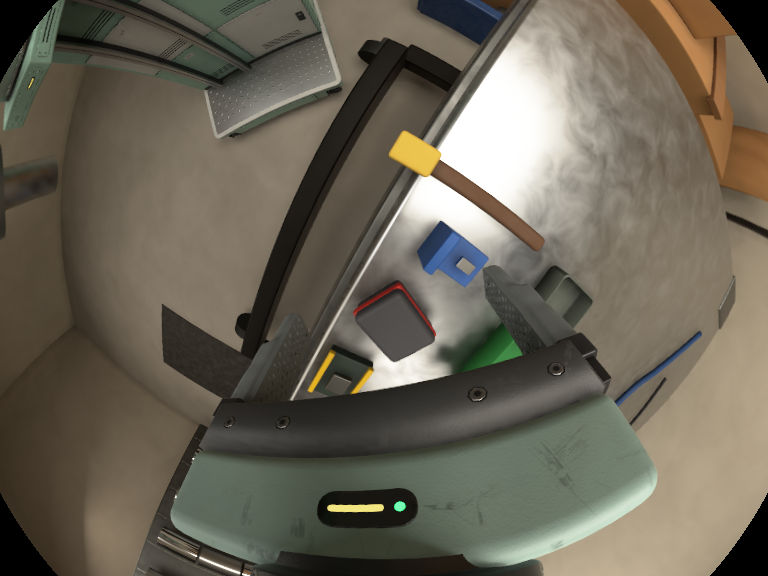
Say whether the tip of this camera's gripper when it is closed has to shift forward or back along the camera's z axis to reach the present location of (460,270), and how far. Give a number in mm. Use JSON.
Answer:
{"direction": "forward", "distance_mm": 167}

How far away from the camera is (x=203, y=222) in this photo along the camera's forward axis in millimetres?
1129

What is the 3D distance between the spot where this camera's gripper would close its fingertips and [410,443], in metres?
0.107

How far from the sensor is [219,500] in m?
0.038

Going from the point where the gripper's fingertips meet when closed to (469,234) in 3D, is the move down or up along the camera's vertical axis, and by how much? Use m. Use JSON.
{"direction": "up", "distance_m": 0.077}

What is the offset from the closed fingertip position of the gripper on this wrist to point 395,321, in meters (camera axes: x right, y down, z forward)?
(0.009, 0.030, 0.160)

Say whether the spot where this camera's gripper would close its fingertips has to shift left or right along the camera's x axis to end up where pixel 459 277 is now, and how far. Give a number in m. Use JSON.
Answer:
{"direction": "right", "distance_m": 0.091}

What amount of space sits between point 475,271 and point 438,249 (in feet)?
0.297

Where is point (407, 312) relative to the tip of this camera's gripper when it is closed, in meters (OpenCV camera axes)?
(0.023, 0.019, 0.155)

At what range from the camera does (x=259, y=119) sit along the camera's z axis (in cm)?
82.6

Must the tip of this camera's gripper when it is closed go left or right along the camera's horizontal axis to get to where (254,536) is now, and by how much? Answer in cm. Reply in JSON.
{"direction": "left", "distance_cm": 3.0}

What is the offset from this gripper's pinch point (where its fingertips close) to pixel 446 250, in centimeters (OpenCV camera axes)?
(5.8, -4.7, 10.2)

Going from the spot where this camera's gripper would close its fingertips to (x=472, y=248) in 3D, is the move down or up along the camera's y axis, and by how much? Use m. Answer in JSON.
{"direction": "up", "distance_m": 0.058}

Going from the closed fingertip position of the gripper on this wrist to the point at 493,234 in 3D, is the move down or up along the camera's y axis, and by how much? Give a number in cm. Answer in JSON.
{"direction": "up", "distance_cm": 7.8}

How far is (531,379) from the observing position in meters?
0.052

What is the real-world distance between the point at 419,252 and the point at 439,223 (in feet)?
0.138

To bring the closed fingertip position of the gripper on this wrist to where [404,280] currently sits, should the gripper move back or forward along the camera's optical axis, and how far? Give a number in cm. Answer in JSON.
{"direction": "forward", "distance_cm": 18.6}

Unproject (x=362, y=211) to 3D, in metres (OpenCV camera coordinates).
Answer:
(-0.095, -0.338, 1.125)

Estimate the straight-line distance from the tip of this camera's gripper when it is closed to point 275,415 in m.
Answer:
0.099

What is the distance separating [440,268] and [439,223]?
56 mm
